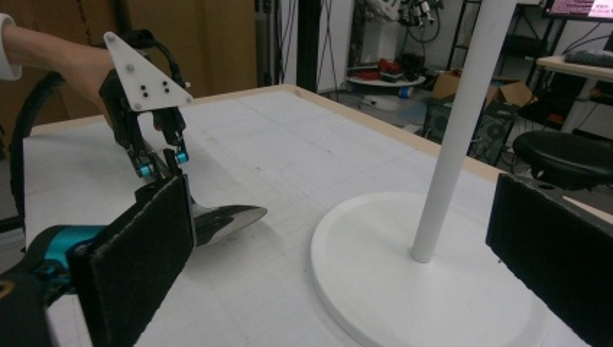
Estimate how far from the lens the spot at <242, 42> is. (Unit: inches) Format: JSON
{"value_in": 78.0}
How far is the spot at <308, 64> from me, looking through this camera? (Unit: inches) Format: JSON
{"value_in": 58.5}
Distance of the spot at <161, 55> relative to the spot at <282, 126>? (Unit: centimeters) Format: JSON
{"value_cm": 144.6}
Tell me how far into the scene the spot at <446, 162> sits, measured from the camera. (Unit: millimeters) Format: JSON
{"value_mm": 241}
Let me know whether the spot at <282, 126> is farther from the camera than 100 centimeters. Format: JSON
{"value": false}
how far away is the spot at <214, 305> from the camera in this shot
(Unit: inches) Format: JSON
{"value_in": 9.9}
